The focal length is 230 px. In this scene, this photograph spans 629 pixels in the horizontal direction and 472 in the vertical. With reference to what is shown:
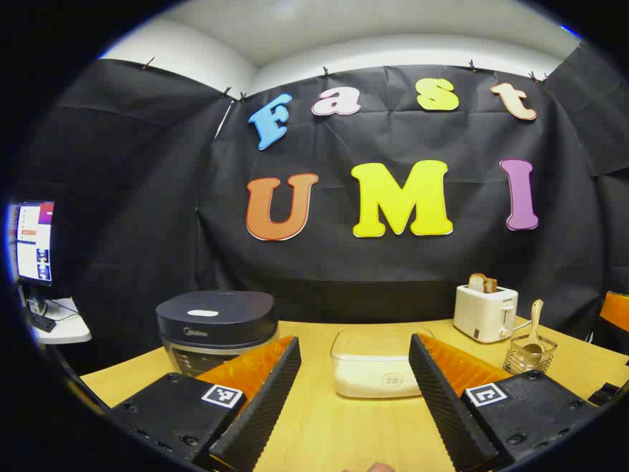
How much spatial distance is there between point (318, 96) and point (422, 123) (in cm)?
51.8

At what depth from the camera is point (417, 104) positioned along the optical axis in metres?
0.676

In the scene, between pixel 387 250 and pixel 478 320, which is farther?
pixel 387 250

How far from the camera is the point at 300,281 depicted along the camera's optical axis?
799mm

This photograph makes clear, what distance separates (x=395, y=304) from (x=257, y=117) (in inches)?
46.10

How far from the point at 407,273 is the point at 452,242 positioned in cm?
18.7

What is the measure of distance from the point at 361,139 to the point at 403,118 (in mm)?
193

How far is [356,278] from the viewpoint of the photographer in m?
0.733

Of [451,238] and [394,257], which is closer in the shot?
[451,238]

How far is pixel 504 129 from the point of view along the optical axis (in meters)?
0.507

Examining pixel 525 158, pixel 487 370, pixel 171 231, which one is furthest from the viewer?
pixel 171 231

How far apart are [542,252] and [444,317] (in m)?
0.441

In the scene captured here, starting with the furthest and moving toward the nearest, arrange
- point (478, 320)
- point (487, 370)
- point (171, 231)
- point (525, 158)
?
point (171, 231) > point (525, 158) > point (478, 320) > point (487, 370)

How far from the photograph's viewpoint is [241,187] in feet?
3.143

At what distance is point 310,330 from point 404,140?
2.656ft

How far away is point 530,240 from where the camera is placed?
48.3 centimetres

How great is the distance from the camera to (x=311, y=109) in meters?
0.884

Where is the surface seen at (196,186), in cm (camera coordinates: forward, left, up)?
(97.9, 58.8, 27.1)

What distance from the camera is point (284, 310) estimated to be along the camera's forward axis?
82.1 cm

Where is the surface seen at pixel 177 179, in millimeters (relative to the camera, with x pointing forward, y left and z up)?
(902, 661, 296)

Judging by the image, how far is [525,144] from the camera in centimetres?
47.1

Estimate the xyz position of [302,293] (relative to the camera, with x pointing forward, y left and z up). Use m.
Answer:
(0.797, 0.048, -0.234)

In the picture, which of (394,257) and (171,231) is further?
(171,231)
